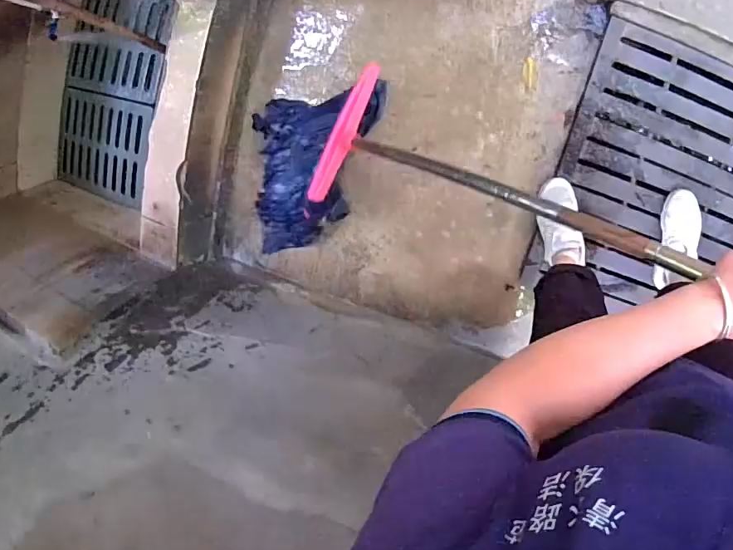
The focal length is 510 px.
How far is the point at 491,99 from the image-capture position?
1141 millimetres

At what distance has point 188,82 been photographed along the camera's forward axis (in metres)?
1.132

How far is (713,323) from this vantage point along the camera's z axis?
1.196 ft

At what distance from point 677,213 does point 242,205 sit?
1.153 meters

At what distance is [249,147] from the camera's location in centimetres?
137.3

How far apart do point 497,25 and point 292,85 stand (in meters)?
0.549

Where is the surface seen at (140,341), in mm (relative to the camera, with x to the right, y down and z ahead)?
(-522, 139, 1081)

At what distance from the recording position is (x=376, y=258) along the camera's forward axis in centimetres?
136.6

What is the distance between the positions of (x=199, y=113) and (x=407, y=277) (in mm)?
694

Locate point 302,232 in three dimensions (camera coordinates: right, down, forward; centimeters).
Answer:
(-17.7, -11.6, 140.0)

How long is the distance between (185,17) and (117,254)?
666 mm

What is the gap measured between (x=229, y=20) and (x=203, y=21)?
97 millimetres

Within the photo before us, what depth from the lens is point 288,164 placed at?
1.326 meters

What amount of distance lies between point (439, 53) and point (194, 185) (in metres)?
0.707

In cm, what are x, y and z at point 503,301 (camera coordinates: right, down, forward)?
(36.1, 7.0, 131.8)

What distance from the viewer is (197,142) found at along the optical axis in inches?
48.85

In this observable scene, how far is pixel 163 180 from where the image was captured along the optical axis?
123.0 centimetres

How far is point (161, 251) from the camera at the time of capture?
131.9 cm
